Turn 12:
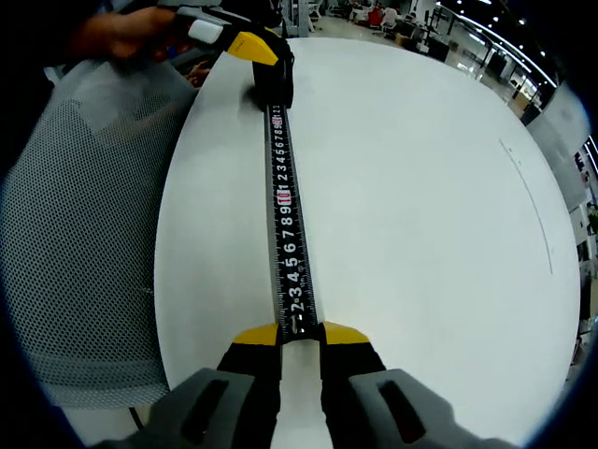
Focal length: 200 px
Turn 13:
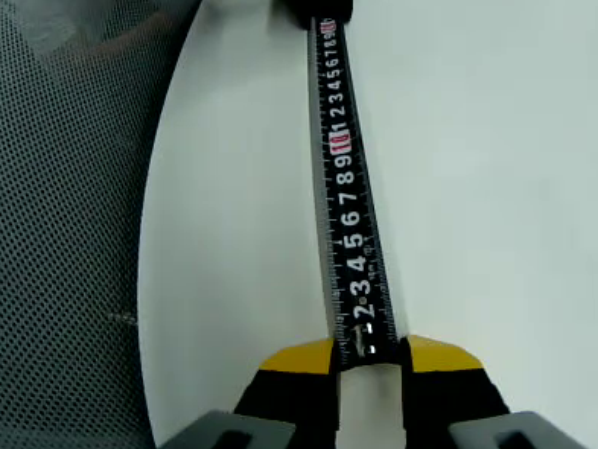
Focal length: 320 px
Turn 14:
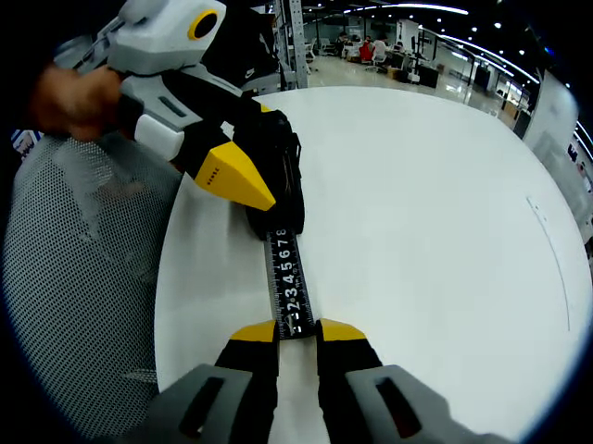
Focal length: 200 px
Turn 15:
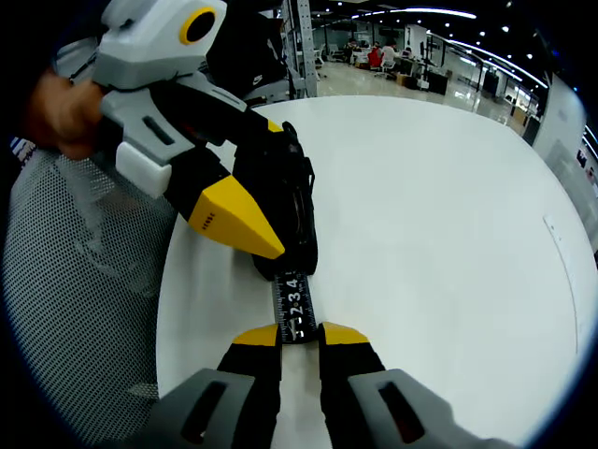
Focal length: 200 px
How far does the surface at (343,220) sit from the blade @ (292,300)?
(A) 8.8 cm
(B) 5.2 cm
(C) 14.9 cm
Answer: A
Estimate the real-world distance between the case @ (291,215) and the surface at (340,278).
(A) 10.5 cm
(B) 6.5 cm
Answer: B
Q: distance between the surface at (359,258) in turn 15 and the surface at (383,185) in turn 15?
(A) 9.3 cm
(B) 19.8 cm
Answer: A
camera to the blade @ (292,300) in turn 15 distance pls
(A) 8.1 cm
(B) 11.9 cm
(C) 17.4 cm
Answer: B
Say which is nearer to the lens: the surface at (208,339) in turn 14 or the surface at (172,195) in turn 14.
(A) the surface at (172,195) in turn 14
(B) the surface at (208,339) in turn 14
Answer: B
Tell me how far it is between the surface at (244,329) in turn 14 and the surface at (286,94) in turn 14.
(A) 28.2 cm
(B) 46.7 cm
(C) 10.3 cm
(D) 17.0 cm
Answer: B
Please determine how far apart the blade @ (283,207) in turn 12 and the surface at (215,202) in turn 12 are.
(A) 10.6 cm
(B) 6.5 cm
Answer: B
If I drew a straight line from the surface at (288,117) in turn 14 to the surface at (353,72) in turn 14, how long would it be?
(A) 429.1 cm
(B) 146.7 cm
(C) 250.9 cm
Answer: A
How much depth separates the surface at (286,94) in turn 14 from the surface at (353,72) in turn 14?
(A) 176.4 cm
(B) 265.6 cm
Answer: B
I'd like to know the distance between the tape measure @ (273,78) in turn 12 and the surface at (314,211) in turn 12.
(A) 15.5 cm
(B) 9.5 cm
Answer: A
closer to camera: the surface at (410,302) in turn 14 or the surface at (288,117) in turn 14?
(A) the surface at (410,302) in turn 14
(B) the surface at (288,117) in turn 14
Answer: A
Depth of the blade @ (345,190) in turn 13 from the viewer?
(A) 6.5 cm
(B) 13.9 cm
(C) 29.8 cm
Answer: B
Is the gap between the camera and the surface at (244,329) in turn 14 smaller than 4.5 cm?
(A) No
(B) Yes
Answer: A
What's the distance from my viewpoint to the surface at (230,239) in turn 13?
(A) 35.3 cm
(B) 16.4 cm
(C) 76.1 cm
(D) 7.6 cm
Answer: B
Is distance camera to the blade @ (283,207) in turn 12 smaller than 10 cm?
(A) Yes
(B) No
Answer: B
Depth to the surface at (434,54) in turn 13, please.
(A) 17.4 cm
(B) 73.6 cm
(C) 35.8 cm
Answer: A
